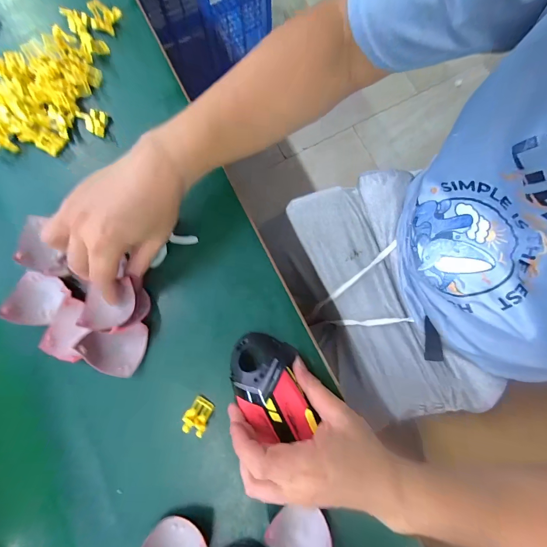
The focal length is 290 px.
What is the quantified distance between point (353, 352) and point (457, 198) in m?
0.252

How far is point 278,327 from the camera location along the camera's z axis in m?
0.329

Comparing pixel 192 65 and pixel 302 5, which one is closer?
pixel 192 65

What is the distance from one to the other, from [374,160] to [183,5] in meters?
0.771

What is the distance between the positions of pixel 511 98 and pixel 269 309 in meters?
0.277

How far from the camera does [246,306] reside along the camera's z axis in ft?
1.088

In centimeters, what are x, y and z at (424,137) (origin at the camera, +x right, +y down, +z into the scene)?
(53.2, -47.6, 103.4)

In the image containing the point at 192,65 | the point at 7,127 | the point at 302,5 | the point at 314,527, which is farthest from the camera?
the point at 302,5

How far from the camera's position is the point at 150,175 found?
0.256 metres

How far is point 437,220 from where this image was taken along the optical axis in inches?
13.55

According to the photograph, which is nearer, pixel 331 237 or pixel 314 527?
pixel 314 527

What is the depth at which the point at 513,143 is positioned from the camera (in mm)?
243

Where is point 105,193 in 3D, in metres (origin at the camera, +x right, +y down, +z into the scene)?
(-0.143, -0.068, 0.250)

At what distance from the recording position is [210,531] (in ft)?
0.956

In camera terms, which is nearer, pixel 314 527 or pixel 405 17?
pixel 405 17

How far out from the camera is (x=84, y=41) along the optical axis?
1.229 ft

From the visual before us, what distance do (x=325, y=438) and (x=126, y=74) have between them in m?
0.485

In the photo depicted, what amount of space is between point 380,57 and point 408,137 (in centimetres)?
93.3

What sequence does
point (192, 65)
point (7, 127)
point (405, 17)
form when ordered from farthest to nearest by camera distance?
point (192, 65) → point (7, 127) → point (405, 17)

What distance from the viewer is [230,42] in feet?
3.331

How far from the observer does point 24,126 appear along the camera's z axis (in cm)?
34.9

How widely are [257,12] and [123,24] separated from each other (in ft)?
2.465

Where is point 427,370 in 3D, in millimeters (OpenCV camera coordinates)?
(228, 143, 436)
